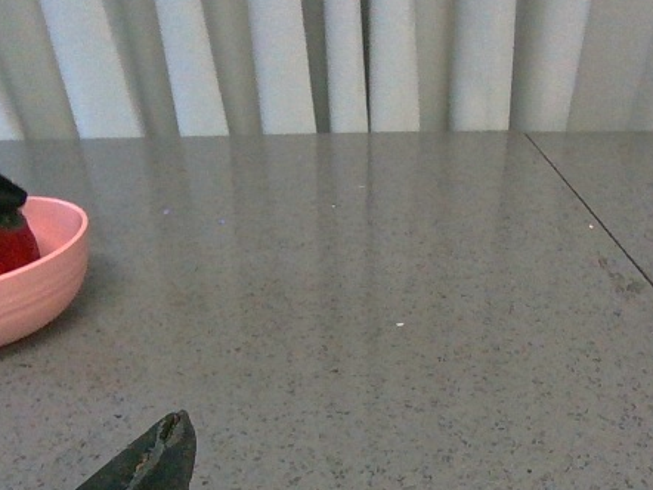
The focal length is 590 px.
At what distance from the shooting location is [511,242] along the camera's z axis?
1.445 ft

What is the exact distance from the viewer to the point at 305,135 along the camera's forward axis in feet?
2.404

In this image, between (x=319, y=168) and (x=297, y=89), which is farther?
(x=297, y=89)

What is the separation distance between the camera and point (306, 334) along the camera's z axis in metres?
0.342

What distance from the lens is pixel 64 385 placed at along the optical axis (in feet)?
1.007

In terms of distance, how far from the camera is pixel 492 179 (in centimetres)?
57.2

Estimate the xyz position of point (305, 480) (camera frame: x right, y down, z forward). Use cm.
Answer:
(-0.9, 10.0, 24.2)

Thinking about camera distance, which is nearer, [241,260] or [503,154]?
[241,260]

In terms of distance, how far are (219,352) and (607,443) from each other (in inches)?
8.04

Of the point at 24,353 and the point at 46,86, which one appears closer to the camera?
the point at 24,353

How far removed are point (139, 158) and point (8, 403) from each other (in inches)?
16.24

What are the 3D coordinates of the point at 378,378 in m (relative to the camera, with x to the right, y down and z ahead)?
(0.027, 0.070, 0.301)

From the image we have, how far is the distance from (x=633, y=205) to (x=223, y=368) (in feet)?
1.257

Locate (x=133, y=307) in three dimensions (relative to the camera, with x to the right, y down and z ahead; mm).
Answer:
(-121, 40, 376)

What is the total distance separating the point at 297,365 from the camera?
314 mm

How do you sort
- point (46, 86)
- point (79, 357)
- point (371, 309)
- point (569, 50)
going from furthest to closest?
point (46, 86)
point (569, 50)
point (371, 309)
point (79, 357)

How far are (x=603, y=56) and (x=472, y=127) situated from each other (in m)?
0.174

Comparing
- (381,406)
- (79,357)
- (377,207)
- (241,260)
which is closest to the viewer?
(381,406)

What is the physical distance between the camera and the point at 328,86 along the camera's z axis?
0.736 meters

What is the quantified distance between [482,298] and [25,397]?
0.862 ft

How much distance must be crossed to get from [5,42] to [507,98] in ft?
1.973

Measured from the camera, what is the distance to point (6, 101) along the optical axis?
758 mm

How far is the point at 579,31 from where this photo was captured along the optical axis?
2.201ft
